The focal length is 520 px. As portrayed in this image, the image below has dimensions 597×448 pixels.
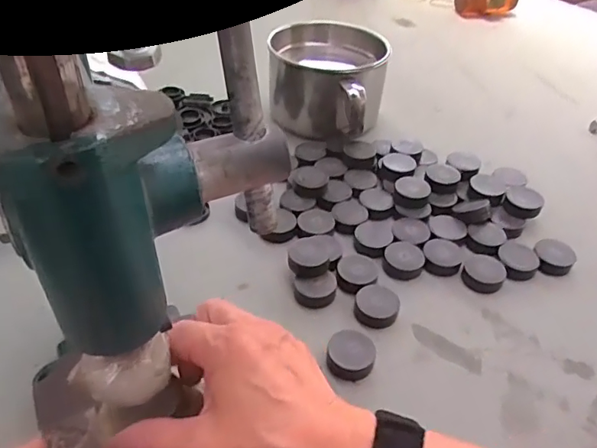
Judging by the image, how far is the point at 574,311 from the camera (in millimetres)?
409

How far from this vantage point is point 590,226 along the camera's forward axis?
501 mm

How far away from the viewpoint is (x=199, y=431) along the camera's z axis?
0.234 m

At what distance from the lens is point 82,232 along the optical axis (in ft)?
0.593

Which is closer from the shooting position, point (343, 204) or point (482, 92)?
point (343, 204)

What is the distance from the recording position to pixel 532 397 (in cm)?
34.8

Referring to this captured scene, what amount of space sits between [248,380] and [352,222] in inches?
9.81

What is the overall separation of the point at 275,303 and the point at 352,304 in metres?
0.059

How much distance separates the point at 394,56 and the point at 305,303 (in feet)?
1.624

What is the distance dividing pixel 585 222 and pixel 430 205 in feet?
0.527

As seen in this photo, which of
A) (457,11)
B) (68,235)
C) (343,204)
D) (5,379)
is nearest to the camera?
(68,235)

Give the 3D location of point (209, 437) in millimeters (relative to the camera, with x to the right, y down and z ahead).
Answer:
(-40, 95, 229)

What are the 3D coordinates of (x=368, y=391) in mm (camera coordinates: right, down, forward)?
(47, 111, 344)

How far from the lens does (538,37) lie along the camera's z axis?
0.851 m

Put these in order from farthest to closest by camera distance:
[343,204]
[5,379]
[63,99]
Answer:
1. [343,204]
2. [5,379]
3. [63,99]

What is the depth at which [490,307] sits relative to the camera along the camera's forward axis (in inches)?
15.91

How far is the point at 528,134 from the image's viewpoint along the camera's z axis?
61.6cm

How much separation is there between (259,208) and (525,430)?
228 mm

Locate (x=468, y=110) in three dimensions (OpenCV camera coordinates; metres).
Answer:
(0.215, -0.143, 0.651)

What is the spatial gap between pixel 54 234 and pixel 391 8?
0.903 meters

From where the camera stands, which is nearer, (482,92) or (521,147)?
(521,147)

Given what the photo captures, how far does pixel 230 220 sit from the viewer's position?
0.473m

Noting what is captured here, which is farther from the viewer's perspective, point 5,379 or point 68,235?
point 5,379
